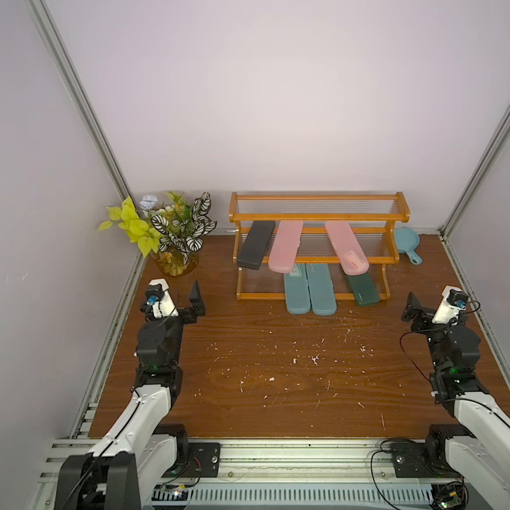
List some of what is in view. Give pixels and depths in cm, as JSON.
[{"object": "dark green pencil case", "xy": [366, 293], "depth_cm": 100.6}, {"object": "orange wooden shelf rack", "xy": [344, 244], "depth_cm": 96.0}, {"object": "potted plant in vase", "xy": [170, 232], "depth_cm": 87.9}]
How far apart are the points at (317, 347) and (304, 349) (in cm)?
4.0
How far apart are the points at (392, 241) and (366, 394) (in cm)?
44.7
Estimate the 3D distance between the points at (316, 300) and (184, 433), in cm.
50.6
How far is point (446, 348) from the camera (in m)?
0.639
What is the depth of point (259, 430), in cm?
79.9
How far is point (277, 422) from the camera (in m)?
0.807
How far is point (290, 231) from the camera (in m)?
1.000
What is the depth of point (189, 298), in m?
0.730
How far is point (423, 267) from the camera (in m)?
1.115
